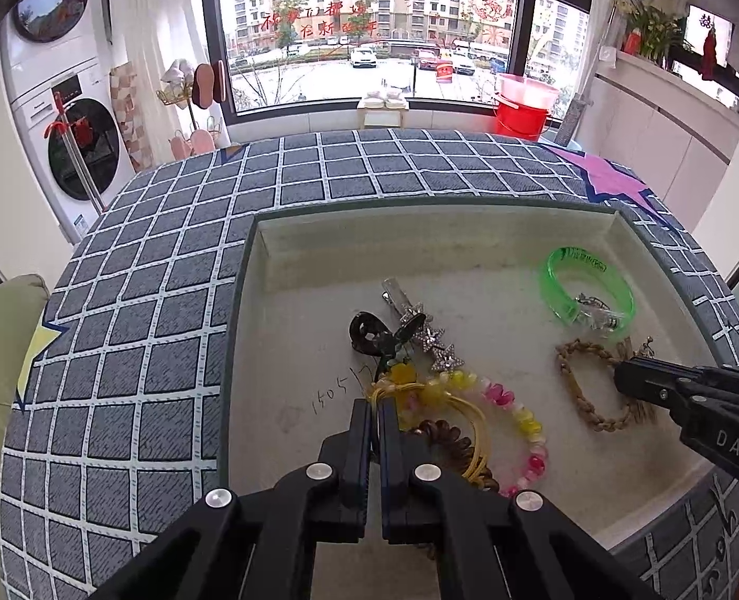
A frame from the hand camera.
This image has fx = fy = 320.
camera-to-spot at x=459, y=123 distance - 1730 mm
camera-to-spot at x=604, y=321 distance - 158 mm
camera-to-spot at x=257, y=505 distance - 62 mm
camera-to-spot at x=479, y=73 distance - 1545 mm
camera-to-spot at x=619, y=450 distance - 118 mm
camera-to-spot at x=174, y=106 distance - 1266 mm
